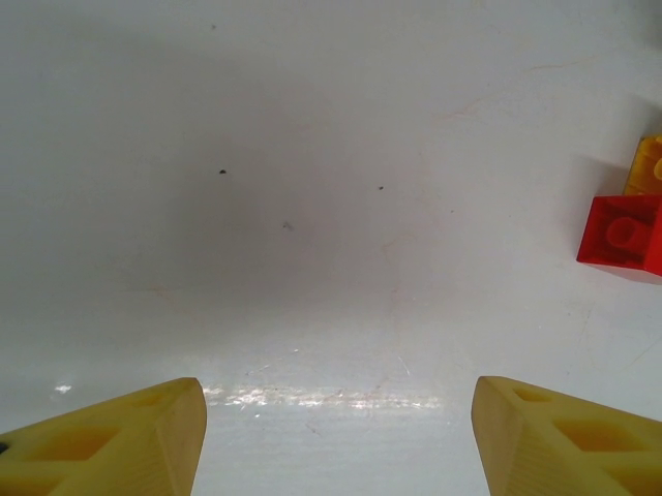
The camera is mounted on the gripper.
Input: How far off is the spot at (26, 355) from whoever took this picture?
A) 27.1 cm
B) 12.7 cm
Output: B
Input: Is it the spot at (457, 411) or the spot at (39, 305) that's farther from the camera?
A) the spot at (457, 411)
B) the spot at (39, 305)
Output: A
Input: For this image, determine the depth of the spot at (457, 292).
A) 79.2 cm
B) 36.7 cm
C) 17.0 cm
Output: C
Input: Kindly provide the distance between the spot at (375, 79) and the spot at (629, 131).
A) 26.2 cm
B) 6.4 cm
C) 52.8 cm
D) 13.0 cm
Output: D
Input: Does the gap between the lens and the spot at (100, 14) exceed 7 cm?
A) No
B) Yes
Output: B
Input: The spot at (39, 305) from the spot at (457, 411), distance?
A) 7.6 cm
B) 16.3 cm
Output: B
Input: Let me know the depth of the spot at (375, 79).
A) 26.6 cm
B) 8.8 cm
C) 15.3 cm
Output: C
